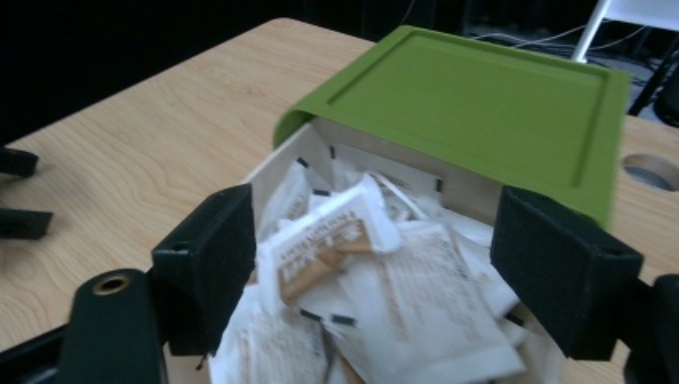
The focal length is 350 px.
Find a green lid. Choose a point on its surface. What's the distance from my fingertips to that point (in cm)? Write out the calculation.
Where the fingertips would meet: pixel (366, 218), depth ≈ 11.2 cm
Green lid: pixel (513, 112), depth ≈ 17.1 cm
Forward = object depth - fingertip depth = 17.1 - 11.2 = 5.9 cm
Right of the fingertips ≈ 7.8 cm
Down from the fingertips ≈ -4.8 cm
Distance = √(forward² + right² + down²) = √(5.9² + 7.8² + (-4.8)²) = 10.9 cm
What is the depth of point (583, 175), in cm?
13.4
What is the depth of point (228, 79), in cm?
45.1
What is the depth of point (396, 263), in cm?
13.9
